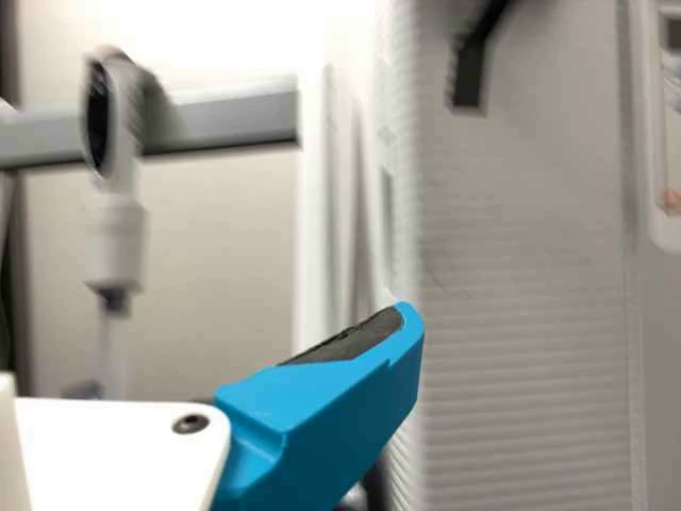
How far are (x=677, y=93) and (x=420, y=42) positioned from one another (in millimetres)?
150

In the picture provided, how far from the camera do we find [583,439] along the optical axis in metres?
0.248

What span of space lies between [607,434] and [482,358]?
0.256 ft

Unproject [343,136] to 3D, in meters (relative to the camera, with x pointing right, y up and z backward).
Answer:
(0.002, 0.091, -0.351)

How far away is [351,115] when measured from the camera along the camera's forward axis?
14.00 inches

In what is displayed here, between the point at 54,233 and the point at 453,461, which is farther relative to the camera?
the point at 54,233

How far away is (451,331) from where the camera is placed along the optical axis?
0.243 metres

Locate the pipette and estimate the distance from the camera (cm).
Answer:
(112, 213), 29.7 cm

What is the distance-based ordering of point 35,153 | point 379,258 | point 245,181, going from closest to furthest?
1. point 379,258
2. point 35,153
3. point 245,181

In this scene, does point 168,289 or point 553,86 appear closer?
point 553,86

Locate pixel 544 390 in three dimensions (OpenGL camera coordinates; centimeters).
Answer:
(10.7, -7.0, -24.6)

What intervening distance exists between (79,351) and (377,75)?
0.947 meters

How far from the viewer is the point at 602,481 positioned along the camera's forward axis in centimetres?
24.9

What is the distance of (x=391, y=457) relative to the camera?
28.2 centimetres

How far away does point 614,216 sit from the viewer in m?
0.250

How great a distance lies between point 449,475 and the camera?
24.6 cm

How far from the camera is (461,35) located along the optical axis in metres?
0.243

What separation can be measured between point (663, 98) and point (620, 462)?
0.200 metres
